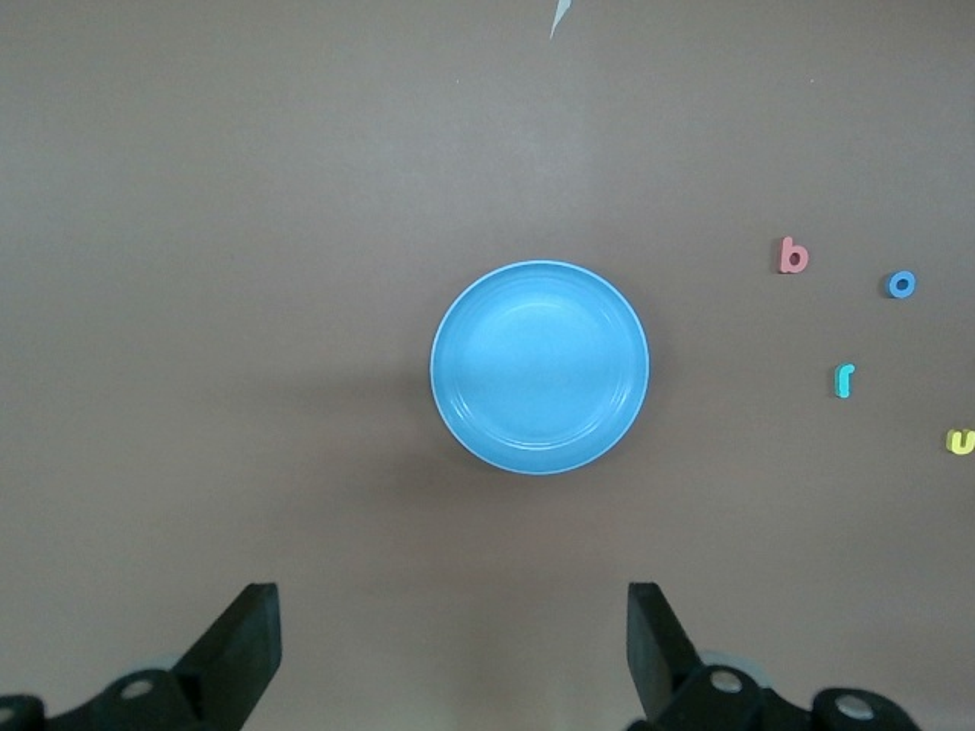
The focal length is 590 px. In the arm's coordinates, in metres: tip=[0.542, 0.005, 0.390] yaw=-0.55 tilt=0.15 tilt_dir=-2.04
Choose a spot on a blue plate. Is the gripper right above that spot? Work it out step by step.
Blue plate: pixel (541, 367)
Spot straight below the gripper: (475, 342)
Error right in the image: about 0.061 m
Error up in the image: about -0.025 m
Image right, in the arm's axes = (cos(yaw), sin(yaw)) = (cos(-0.55), sin(-0.55)) = (0.853, -0.523)
Image up, in the arm's axes = (-sin(yaw), cos(yaw)) = (0.523, 0.853)
Move = error right * image right + error up * image up = 0.061 * (0.853, -0.523) + (-0.025) * (0.523, 0.853) = (0.039, -0.053) m
Goal = tip + move = (0.542, 0.005) + (0.039, -0.053) = (0.581, -0.048) m
Distance to move = sqrt(0.039^2 + (-0.053)^2) = 0.066 m
Lined up (within 0.02 m)? 0.066 >= 0.02, so no
